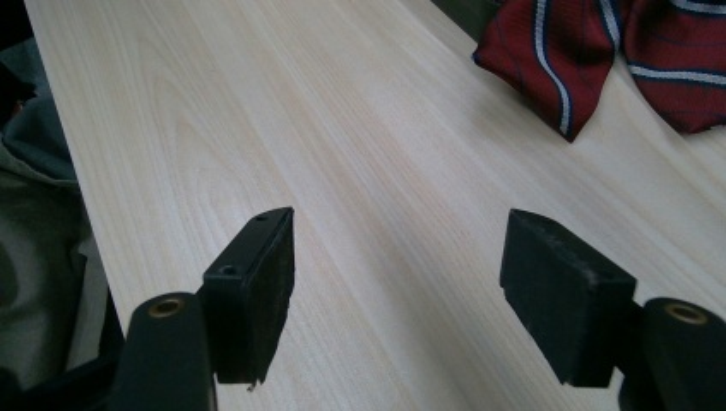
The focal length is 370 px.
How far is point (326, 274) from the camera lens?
17.2 cm

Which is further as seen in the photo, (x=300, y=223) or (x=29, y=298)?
(x=29, y=298)

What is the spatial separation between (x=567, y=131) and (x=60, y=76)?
313 mm

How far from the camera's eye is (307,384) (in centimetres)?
15.8

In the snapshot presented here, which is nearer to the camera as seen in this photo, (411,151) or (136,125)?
(411,151)

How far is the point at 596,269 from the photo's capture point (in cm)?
6.8

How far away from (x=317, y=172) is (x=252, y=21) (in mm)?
116

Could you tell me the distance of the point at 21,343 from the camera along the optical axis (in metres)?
0.228

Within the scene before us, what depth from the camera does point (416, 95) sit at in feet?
0.631

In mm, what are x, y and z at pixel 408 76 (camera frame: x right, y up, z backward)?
(24, 68, -197)

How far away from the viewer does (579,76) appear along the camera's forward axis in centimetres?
16.7

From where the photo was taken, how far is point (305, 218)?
0.599ft

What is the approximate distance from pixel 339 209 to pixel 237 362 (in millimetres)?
113

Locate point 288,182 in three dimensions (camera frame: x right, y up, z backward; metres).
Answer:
(-0.038, 0.012, -0.191)

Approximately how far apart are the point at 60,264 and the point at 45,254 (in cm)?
1.1

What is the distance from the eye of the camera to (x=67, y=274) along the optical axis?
259mm

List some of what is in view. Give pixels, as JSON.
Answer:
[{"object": "red striped bow tie", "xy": [600, 59]}]
